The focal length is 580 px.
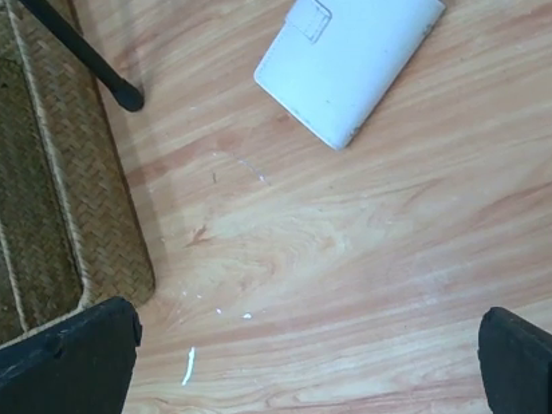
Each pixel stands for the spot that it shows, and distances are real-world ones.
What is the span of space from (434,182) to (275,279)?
0.13 m

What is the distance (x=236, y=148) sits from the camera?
41.8 cm

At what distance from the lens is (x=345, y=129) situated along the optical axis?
13.81 inches

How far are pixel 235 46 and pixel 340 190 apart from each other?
13.4 centimetres

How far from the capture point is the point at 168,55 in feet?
1.49

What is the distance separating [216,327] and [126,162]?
155 mm

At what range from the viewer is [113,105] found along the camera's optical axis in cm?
49.0

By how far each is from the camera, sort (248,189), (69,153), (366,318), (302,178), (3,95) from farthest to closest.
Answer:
(3,95), (69,153), (248,189), (302,178), (366,318)

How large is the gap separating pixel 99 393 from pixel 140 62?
383 millimetres

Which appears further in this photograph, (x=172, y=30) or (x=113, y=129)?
(x=113, y=129)

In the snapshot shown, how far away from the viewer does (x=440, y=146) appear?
33.3cm

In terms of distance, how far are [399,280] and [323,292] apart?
55 millimetres

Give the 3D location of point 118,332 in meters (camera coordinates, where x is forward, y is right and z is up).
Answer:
(0.140, -0.037, -0.030)

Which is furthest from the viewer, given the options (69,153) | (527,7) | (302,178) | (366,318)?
(69,153)

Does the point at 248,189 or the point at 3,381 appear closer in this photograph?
the point at 3,381

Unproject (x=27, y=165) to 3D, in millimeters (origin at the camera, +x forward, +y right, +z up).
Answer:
(515, -211, 35)

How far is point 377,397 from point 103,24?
36.7 centimetres

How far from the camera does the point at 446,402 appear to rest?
0.33m

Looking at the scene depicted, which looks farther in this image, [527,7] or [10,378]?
[527,7]

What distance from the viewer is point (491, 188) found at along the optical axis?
0.32 metres

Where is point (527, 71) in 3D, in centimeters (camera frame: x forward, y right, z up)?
(30.6, 13.7, 7.4)

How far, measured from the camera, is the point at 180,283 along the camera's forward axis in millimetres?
449

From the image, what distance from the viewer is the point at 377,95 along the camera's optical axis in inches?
13.51
